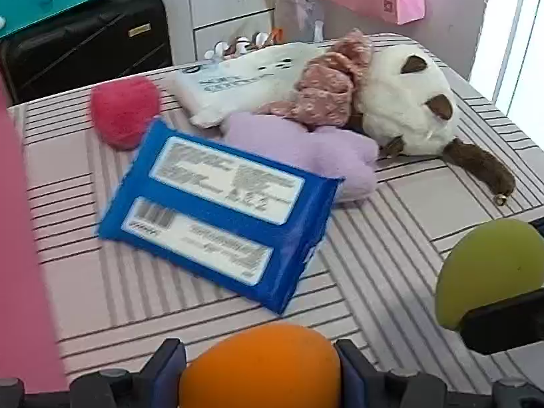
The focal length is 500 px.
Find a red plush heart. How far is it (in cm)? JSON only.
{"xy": [125, 111], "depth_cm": 34.9}
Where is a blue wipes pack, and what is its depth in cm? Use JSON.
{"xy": [218, 211], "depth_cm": 28.6}
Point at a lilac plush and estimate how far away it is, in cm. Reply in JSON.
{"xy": [318, 151], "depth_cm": 30.5}
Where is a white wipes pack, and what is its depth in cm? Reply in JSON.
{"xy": [245, 81], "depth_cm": 37.8}
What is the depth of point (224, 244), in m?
0.28
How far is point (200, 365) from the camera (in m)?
0.14
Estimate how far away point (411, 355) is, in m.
0.25
